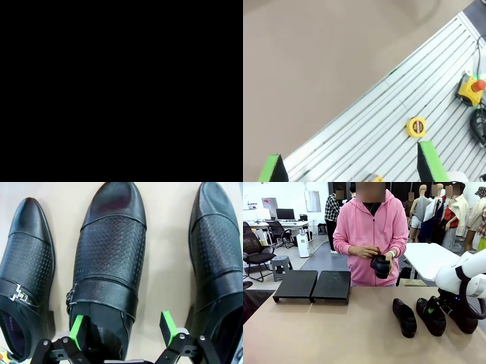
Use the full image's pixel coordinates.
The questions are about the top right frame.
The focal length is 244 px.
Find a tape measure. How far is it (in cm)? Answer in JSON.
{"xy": [416, 126], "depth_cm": 70.6}
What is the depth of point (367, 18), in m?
0.606
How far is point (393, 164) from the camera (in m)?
0.671
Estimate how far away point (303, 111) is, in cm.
49.3
